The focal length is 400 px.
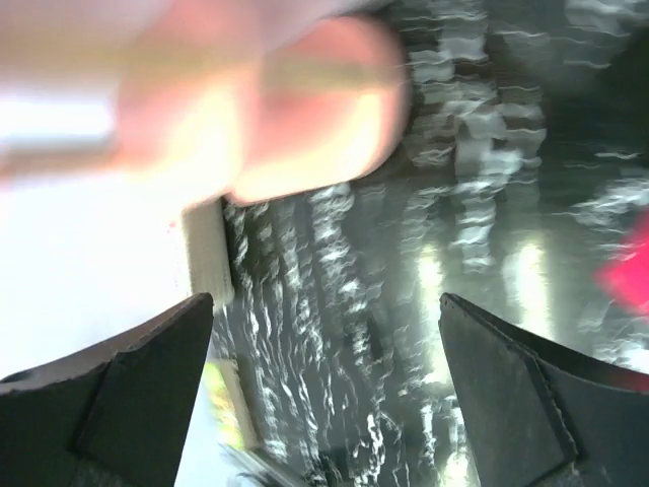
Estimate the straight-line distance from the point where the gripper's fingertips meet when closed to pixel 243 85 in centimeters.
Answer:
21.4

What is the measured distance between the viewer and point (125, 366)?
0.280ft

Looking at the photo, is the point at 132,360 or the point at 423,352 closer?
the point at 132,360

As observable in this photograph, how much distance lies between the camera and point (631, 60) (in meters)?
0.27

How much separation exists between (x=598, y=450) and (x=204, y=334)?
117mm

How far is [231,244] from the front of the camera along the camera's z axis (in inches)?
30.89

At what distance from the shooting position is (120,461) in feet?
0.27

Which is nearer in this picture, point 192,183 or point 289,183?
point 192,183

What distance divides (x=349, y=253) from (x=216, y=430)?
75.2 centimetres

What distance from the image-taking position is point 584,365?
7.9 cm

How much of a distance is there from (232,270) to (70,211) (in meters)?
0.36

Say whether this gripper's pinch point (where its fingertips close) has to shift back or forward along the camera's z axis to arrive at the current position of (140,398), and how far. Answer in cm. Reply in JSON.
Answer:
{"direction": "back", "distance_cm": 5.8}

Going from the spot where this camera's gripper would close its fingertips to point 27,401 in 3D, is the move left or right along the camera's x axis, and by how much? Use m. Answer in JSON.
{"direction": "left", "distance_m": 0.043}

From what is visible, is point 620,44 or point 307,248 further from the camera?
point 307,248

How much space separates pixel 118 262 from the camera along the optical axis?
0.87m

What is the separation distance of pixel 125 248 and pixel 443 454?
75.5cm

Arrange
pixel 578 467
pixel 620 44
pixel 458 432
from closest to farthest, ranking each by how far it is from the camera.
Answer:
pixel 578 467 → pixel 620 44 → pixel 458 432

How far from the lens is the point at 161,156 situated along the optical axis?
0.45 meters

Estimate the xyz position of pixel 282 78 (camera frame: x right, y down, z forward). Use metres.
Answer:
(-0.037, -0.135, 0.316)

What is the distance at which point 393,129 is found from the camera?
0.42 m

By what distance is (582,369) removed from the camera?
7.6cm

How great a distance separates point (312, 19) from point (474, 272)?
1.056 feet

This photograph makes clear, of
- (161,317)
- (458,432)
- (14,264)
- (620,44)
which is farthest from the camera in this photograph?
(14,264)

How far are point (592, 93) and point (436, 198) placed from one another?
0.522 ft

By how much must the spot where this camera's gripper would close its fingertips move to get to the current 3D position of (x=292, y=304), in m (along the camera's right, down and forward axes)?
(-0.058, 0.075, 0.507)

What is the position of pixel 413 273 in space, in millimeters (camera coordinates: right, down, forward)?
(96, 29, 451)

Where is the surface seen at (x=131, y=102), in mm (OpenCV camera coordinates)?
(-251, -184, 500)
